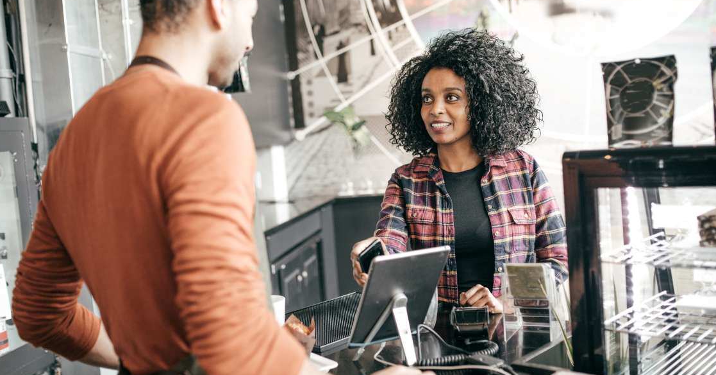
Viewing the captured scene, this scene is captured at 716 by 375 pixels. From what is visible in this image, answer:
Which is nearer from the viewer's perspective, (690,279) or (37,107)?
(690,279)

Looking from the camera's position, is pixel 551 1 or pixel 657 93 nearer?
pixel 657 93

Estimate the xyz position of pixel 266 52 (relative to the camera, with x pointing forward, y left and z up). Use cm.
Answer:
(407, 60, 88)

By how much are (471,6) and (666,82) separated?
316cm

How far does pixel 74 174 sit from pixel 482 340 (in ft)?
3.18

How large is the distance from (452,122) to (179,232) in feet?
5.02

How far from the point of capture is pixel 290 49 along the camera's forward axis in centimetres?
457

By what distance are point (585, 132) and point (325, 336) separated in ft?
9.71

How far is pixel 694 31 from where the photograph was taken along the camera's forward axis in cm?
365

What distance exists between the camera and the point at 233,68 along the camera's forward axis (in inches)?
39.3

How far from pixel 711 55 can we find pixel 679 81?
9.28 ft

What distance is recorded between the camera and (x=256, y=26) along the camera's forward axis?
391 centimetres

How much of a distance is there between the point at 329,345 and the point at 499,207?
0.88 metres

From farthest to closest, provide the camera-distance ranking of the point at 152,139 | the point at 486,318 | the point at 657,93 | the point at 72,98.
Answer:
the point at 72,98 → the point at 486,318 → the point at 657,93 → the point at 152,139

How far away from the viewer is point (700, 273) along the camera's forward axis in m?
1.24

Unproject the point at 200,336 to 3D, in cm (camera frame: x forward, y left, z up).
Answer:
(77, 19, -18)

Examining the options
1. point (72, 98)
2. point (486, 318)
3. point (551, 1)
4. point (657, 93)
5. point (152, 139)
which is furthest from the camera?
point (551, 1)

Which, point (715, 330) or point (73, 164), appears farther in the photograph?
point (715, 330)

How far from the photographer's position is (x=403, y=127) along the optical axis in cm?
243

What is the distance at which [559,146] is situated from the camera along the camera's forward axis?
403 cm

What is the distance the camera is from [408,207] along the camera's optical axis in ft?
7.16

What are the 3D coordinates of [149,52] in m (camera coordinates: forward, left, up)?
(0.93, 0.31, 0.20)

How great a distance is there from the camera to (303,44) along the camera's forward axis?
4528mm
